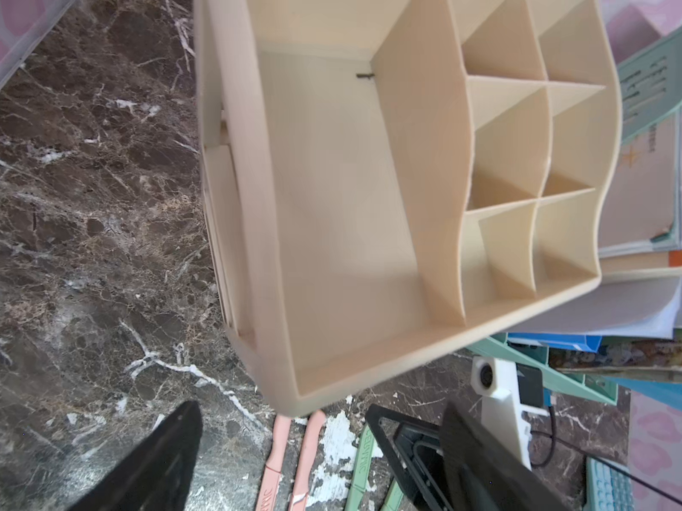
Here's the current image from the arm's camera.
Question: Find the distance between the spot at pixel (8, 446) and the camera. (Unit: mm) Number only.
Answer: 231

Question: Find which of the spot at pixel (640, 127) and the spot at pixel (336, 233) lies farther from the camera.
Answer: spot at pixel (640, 127)

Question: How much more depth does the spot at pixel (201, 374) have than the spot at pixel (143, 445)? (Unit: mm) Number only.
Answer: 235

